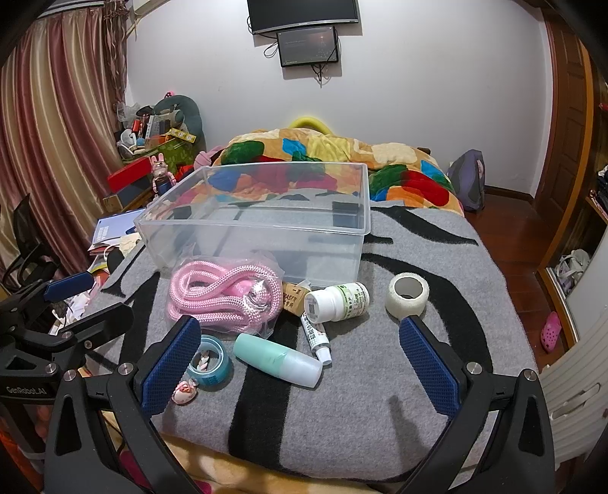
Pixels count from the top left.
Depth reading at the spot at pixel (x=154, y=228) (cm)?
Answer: approx. 22.5 cm
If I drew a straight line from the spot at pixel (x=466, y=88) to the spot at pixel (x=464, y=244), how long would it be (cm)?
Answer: approx. 176.0 cm
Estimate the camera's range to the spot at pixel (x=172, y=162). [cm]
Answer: approx. 145.6 cm
